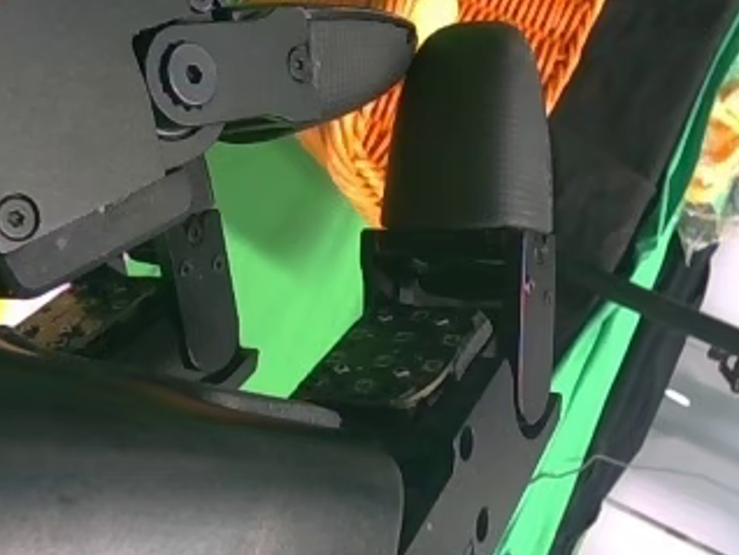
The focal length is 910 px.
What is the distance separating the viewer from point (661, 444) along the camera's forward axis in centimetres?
155.7

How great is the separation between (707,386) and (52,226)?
149.4cm

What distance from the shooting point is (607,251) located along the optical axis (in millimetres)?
851

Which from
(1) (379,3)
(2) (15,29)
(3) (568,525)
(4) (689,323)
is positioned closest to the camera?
(2) (15,29)

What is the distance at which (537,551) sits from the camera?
0.987 metres

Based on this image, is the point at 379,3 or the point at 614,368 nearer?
the point at 379,3

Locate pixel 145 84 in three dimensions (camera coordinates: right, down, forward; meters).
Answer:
(-0.029, -0.026, 0.120)

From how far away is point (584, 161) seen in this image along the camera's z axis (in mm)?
884

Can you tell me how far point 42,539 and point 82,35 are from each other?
2.66 inches

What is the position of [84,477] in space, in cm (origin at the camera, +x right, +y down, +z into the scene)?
(-2.2, 1.5, 7.2)

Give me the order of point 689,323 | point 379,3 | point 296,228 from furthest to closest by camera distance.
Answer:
point 689,323, point 296,228, point 379,3

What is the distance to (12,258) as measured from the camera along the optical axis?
112mm

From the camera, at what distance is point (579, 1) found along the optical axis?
1.552 feet

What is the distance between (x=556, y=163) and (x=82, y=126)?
32.04 inches

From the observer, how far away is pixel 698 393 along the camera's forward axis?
1482 millimetres

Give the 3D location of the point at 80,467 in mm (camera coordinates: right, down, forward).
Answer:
(-22, 15, 72)

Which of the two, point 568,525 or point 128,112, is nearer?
point 128,112

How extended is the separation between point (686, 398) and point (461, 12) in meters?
1.183

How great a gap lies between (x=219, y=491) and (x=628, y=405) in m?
1.111

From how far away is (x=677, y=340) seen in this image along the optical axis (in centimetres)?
125.2

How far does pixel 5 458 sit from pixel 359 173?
0.265m

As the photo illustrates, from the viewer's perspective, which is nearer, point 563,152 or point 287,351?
point 287,351

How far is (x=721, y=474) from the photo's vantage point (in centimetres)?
151.8
